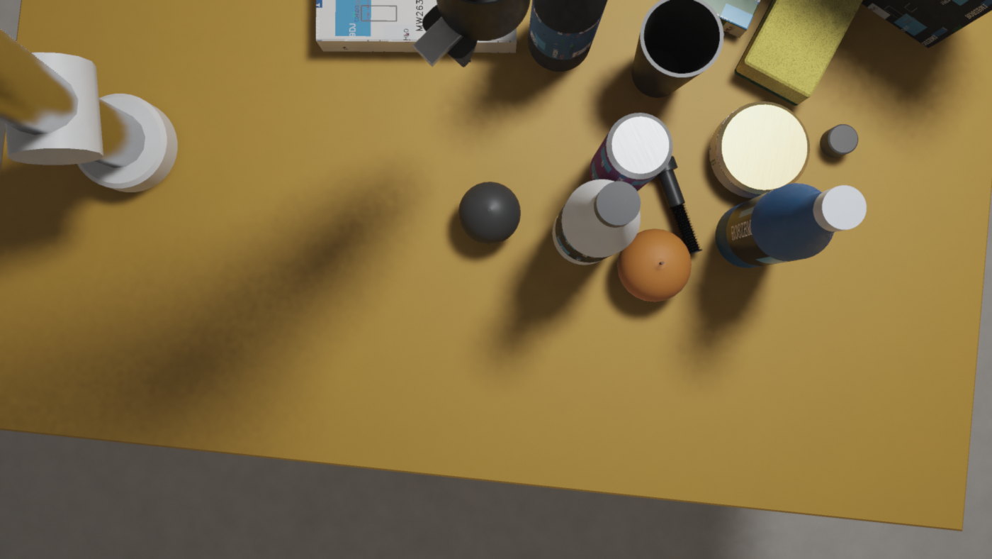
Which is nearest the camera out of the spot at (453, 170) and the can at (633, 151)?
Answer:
the can at (633, 151)
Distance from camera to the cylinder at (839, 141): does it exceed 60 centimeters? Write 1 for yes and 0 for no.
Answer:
1
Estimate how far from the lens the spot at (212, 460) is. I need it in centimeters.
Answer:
158.3 centimeters
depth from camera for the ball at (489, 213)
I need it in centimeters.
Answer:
77.3 centimeters
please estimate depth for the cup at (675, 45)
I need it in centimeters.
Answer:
81.2 centimeters
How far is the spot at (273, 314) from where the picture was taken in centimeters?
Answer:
82.6 centimeters
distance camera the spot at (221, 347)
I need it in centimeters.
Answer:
82.5 centimeters
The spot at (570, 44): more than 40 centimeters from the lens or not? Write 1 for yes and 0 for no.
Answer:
1
